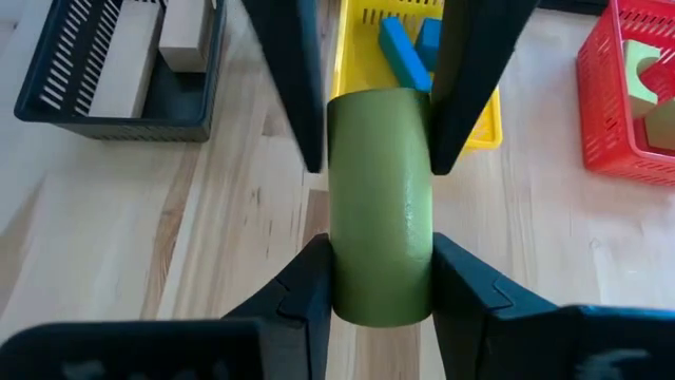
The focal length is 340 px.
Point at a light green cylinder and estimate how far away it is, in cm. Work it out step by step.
Position in the image: (378, 149)
Endpoints: (377, 90), (385, 326)
Apparent span = sqrt((385 - 377)**2 + (326 - 90)**2) = 236 px
Real span ~ 6.1 cm
Depth = focal length * real span / apparent span = 340 * 6.1 / 236 = 8.8 cm
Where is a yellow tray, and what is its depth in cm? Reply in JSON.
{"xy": [364, 73], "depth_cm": 30.0}
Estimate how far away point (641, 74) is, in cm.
32.4
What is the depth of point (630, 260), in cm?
26.4
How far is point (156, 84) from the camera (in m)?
0.279
